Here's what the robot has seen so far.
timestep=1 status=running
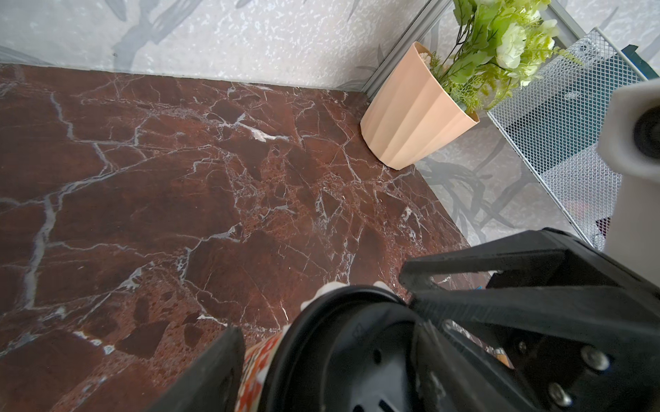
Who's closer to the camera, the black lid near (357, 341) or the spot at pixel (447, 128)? the black lid near (357, 341)
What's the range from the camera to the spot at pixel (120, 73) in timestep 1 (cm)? approx. 27.2 cm
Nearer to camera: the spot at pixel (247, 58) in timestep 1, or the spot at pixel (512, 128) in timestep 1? the spot at pixel (247, 58) in timestep 1
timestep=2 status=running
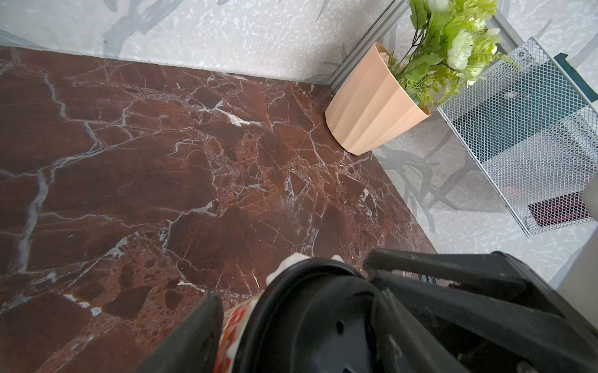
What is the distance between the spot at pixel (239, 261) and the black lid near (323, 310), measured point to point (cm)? approx. 19.9 cm
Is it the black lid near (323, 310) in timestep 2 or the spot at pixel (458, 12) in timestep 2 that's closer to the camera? the black lid near (323, 310) in timestep 2
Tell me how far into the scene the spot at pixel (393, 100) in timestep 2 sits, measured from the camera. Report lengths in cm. approx. 42.2 cm
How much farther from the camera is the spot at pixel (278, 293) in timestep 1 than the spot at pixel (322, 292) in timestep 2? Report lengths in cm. 18.1 cm
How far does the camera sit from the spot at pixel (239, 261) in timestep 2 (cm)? approx. 25.5 cm
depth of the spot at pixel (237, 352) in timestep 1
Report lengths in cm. approx. 8.9 cm
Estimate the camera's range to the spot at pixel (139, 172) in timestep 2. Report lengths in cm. approx. 23.1 cm
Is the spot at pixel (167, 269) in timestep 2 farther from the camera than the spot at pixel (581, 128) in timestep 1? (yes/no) no
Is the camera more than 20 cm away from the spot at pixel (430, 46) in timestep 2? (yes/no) yes
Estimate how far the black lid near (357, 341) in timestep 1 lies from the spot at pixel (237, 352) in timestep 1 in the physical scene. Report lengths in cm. approx. 4.6 cm
